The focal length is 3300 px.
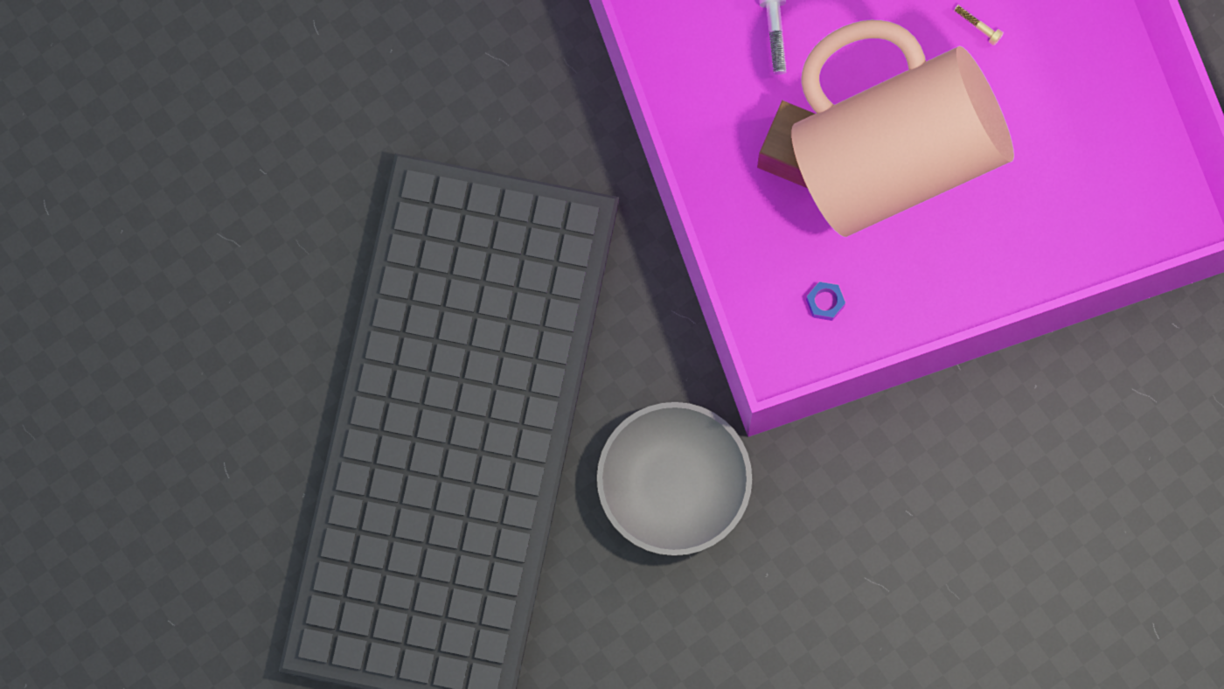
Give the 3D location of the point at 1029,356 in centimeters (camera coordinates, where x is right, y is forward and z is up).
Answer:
(23.6, 186.2, -0.7)

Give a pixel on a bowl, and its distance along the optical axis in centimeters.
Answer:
(674, 478), 184.6 centimeters

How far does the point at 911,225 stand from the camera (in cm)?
187.5

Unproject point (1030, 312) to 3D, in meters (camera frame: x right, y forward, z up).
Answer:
(0.227, 1.791, 0.017)

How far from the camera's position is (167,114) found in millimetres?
1896

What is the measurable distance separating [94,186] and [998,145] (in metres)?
0.517

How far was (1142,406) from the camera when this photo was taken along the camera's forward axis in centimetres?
185.6

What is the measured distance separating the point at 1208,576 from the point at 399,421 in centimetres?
45.9

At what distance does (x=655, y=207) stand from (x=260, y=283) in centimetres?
22.9

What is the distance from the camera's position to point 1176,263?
1.795 metres

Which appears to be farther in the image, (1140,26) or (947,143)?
(1140,26)

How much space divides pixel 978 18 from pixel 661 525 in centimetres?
34.7

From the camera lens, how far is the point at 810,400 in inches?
71.09

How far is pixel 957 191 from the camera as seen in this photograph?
187.9 cm

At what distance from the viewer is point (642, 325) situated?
6.128ft

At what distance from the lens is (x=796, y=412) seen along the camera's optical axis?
1830 millimetres
